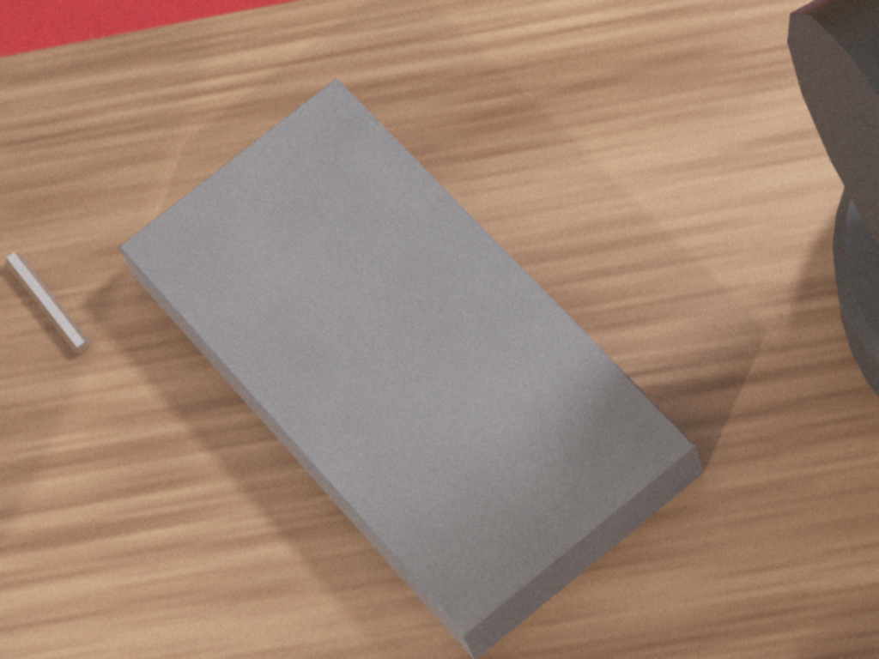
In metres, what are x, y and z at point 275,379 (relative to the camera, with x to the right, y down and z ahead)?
(-0.051, 0.016, 0.989)

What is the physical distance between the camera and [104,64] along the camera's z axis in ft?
3.552

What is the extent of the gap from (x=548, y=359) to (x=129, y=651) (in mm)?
159

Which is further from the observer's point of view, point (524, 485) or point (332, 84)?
point (332, 84)

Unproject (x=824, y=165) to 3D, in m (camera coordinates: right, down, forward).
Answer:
(0.124, -0.053, 1.014)

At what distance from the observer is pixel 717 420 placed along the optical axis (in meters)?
0.980

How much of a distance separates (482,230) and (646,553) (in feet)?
0.386

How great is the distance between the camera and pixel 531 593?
3.116ft

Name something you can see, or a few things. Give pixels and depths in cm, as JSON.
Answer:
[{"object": "box", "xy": [411, 366], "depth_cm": 98.2}]

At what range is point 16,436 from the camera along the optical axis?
3.354 ft

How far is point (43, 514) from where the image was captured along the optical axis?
1007 mm

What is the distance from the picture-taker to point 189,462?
3.302ft

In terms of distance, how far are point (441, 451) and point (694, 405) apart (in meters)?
0.082

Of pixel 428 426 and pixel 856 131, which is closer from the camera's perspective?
pixel 856 131

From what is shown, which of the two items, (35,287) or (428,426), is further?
(35,287)

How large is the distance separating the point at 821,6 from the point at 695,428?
0.174 metres

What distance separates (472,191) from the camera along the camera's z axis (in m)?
1.033

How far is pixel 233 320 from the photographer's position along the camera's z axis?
1.001 m
